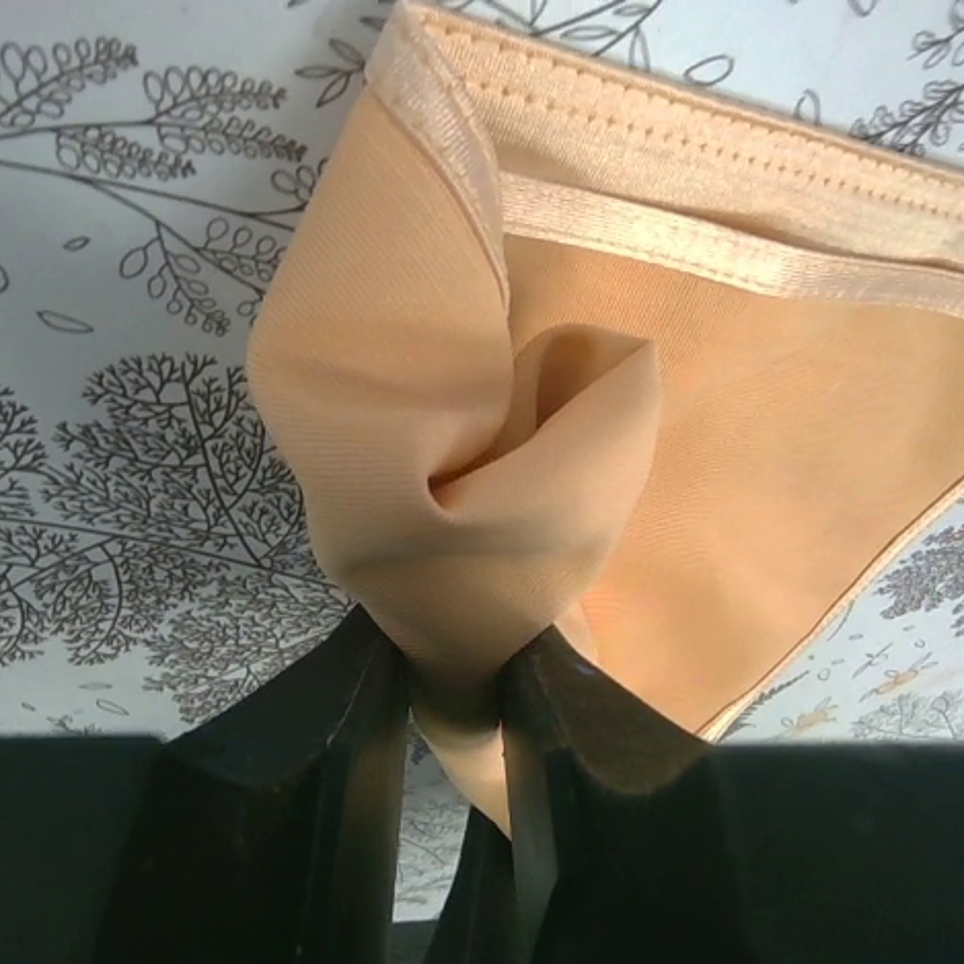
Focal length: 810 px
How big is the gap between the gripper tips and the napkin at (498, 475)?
46 mm
